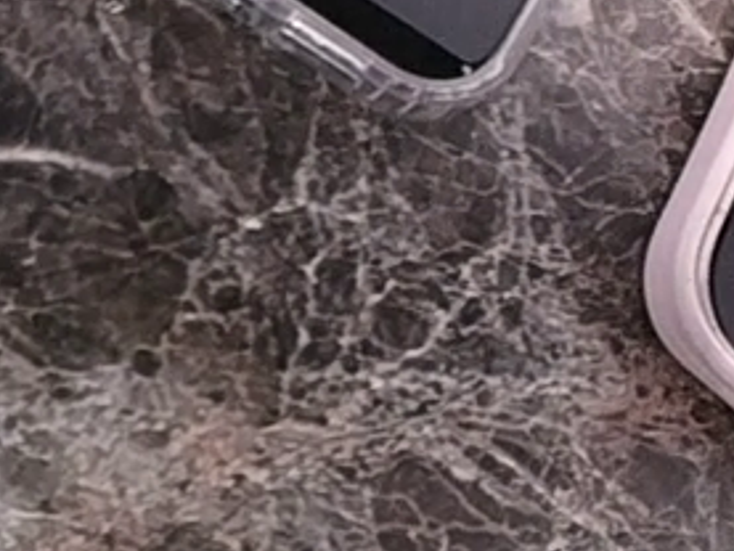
What is the depth value of pixel (626,462) (centimetres)? Roughly is fine. Just the number.
Answer:
12
What distance is pixel (536,9) from the camera at (centimetres)? Roughly is fine. Just the number.
Answer:
11
How far away from the viewer does pixel (11,184) sit (centimetres)? Roughly is fine. Just the number.
Answer:
10
Is pixel (610,202) more remote from the camera than pixel (22,361)?
Answer:
yes
Which has more distance from the camera: pixel (502,337) or pixel (62,544)?
Answer:
pixel (502,337)
